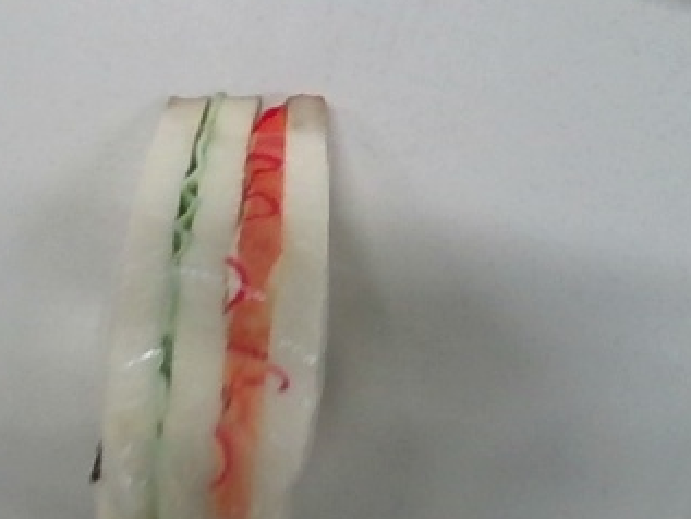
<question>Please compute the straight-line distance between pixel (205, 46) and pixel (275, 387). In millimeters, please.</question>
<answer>About 108 millimeters apart.</answer>
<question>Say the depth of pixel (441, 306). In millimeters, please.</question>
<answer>That's 263 millimeters.</answer>
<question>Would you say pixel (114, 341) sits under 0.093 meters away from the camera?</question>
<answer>no</answer>
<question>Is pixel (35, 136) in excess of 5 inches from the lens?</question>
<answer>yes</answer>
